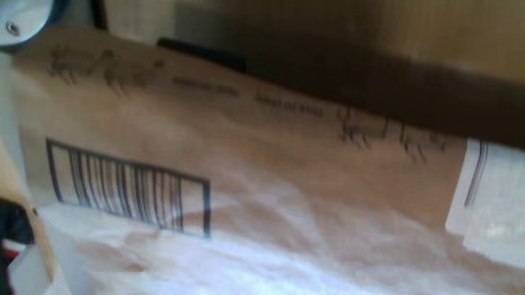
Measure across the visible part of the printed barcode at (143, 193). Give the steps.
Real span ≈ 7.6 cm
Edges: (49, 169), (210, 210)
Span in pixels = sqrt((210 - 49)^2 + (210 - 169)^2) = 166 px
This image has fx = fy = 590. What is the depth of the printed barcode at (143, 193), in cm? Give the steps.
Depth = focal length * real span / span in pixels = 590 * 7.6 / 166 = 27.0 cm
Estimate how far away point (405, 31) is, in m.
0.286
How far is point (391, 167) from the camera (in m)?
0.224
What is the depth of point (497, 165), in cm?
21.8
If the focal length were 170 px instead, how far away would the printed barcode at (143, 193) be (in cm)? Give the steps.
Depth = focal length * real span / span in pixels = 170 * 7.6 / 166 = 7.8 cm
